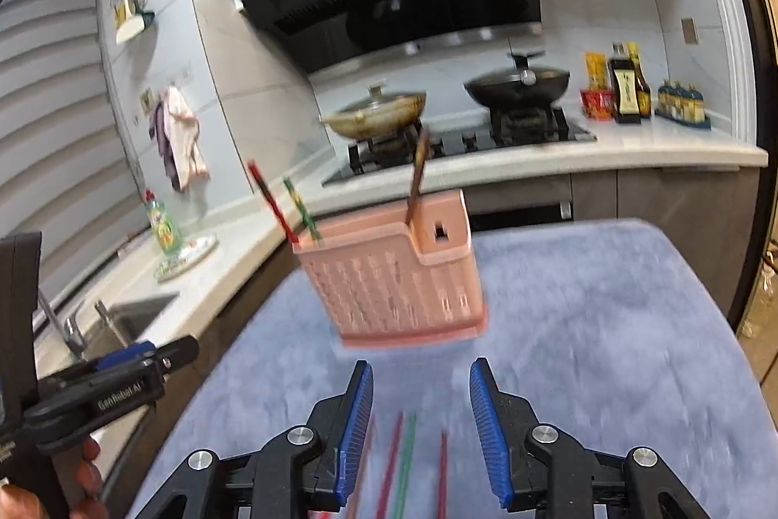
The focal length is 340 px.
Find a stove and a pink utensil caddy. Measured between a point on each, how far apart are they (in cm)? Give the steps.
Stove: pixel (533, 126), depth ≈ 88.6 cm
Pink utensil caddy: pixel (389, 282), depth ≈ 35.0 cm
Gap across the image ≈ 59.0 cm
Depth gap = 88.6 - 35.0 = 53.6 cm
Total distance = √(gap across the image² + depth gap²) = √(59.0² + 53.6²) = 79.7 cm
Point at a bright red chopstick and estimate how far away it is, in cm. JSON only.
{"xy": [251, 166], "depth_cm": 29.8}
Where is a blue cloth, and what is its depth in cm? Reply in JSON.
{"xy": [606, 330], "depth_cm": 32.4}
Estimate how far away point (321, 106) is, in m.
1.23
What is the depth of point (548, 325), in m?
0.36
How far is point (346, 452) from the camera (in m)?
0.07
